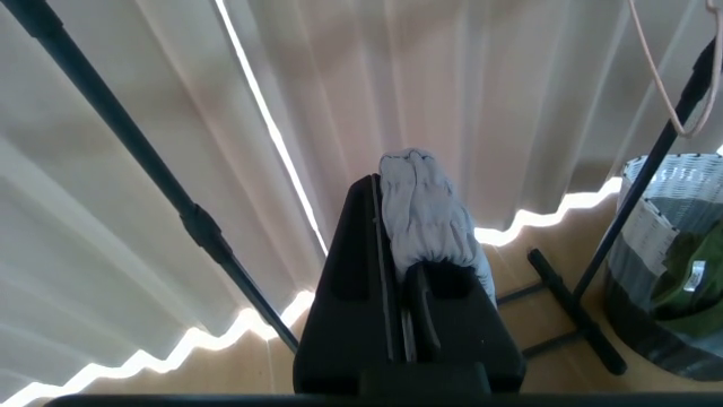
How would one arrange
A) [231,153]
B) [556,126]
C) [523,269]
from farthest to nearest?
[523,269] → [556,126] → [231,153]

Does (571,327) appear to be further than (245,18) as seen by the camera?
Yes

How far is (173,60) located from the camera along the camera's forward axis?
60.2 cm

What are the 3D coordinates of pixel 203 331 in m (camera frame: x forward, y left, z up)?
(1.144, 0.480, -0.407)

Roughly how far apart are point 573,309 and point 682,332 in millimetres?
355

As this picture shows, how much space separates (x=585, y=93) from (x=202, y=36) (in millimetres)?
877

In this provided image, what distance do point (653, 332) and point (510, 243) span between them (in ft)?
1.460

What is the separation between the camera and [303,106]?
2.362ft

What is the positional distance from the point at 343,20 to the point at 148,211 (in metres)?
0.569

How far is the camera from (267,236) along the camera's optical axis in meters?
0.937

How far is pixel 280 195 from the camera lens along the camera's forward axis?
865mm

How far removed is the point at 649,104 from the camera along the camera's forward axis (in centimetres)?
99.9

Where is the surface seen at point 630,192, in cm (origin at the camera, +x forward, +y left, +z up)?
(73.4, -55.3, 1.8)

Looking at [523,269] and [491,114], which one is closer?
[491,114]

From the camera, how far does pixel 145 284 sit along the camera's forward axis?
0.947m

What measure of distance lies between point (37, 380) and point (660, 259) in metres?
1.659

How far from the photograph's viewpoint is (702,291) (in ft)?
2.038

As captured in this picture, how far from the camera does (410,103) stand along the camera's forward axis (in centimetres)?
79.1

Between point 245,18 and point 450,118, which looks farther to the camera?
point 450,118

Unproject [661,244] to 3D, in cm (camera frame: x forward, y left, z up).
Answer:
(71.3, -59.8, -8.5)

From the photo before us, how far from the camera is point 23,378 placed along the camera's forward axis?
1.069 metres

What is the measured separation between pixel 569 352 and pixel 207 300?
3.364 ft

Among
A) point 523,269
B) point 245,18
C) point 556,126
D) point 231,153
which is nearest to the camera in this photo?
point 245,18
